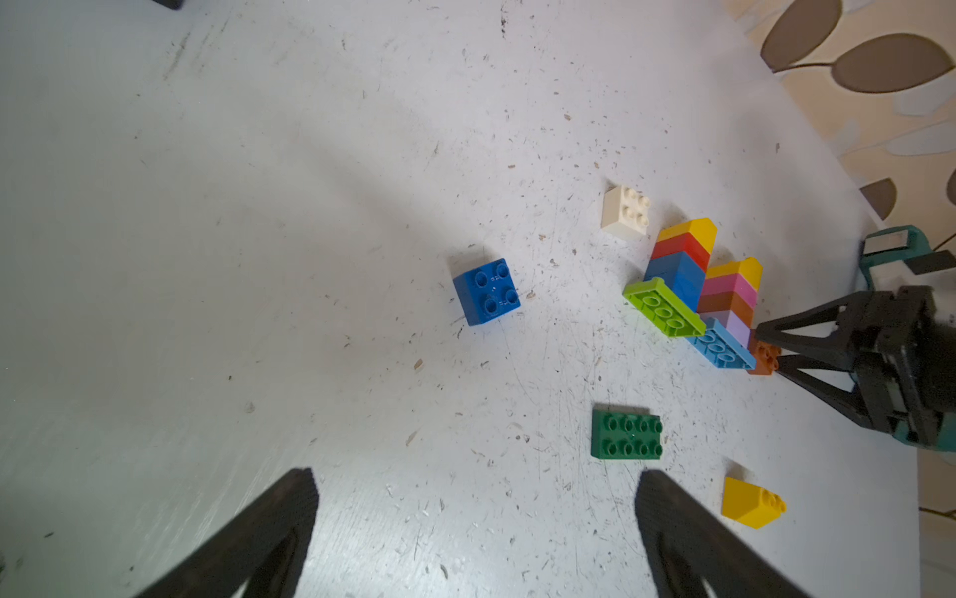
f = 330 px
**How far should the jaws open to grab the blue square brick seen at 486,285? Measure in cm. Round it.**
about 4 cm

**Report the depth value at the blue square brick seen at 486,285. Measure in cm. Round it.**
about 20 cm

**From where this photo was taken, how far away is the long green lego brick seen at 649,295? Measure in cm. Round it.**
about 27 cm

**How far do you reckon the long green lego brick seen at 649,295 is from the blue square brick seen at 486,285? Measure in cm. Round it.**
about 15 cm

